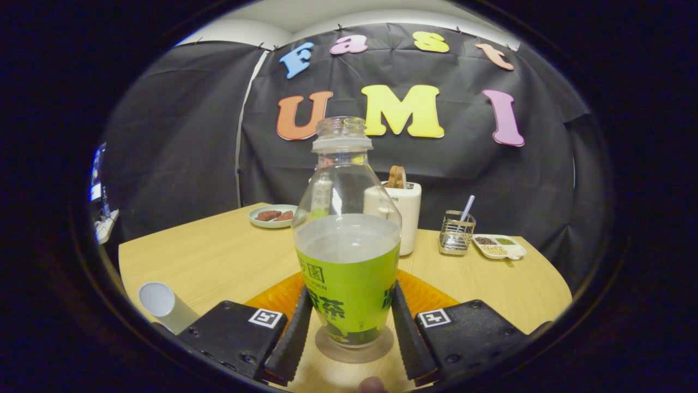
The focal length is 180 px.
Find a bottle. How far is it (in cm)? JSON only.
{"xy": [345, 231], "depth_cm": 8.7}
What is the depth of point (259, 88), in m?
0.768
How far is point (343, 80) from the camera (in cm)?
61.6
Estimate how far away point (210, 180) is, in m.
0.736
